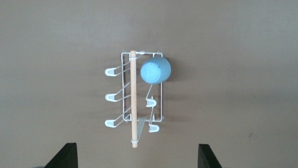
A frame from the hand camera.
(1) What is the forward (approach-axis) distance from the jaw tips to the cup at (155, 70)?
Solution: 35.2 cm.
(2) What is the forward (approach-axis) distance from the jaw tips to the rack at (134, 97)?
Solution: 35.0 cm.
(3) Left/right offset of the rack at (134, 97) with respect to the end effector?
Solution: Left: 3.1 cm.
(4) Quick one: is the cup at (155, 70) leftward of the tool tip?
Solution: No.
